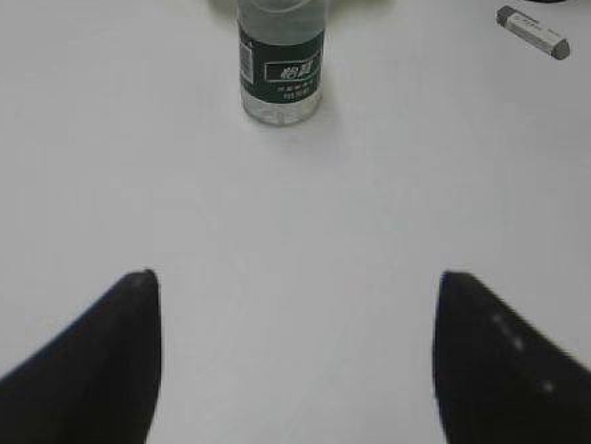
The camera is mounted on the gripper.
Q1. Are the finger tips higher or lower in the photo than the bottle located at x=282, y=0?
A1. Lower.

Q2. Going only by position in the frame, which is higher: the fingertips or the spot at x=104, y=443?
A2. The fingertips.

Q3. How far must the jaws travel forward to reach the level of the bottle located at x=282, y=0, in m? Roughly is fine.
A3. Approximately 0.30 m.

